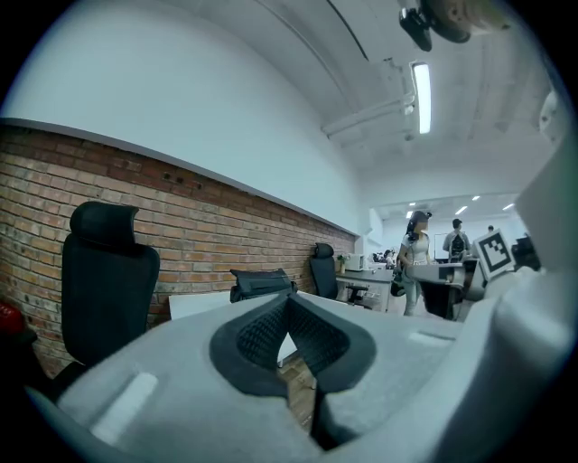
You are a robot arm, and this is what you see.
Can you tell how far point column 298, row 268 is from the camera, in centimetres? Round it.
134 centimetres, roughly.
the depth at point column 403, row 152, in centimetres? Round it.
Depth: 232 centimetres.
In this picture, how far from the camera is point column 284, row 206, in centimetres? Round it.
123 centimetres from the camera.
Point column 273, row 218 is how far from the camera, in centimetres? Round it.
113 centimetres or so.
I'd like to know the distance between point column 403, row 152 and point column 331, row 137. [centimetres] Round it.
It comes to 199 centimetres.
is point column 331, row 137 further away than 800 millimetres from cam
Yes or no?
yes
